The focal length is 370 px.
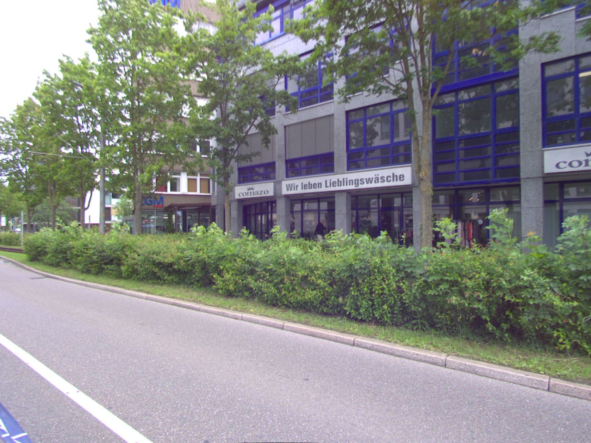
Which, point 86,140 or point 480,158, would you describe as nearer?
point 480,158

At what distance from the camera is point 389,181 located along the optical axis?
15536 millimetres

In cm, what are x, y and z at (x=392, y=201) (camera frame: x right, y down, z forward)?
(554, -112, 2124)

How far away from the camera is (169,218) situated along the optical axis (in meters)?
26.4

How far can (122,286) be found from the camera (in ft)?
30.9

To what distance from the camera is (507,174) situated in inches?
536

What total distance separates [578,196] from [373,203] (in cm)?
1056

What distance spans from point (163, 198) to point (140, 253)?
22.3 meters

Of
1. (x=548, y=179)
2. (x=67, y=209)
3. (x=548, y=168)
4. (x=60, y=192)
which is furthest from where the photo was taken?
(x=67, y=209)

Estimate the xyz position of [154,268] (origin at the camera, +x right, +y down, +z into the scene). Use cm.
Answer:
(-354, 116, 916)

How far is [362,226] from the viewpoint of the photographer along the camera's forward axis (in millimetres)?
19795

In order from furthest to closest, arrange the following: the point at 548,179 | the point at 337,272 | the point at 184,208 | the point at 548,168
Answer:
the point at 184,208 → the point at 548,179 → the point at 548,168 → the point at 337,272

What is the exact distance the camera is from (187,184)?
32.1 meters

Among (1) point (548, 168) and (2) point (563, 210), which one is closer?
(1) point (548, 168)

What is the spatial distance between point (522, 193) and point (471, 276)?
1256 cm

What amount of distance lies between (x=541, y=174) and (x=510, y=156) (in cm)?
143

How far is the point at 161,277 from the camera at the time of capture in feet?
29.6

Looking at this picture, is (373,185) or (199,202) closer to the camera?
(373,185)

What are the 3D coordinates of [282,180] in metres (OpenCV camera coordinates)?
(-0.71, -2.12, 19.53)

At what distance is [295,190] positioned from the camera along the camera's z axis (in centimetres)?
1879

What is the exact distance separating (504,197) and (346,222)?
6.64 m

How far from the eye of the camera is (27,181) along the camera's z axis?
32893 mm

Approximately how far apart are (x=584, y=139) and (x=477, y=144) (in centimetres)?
323
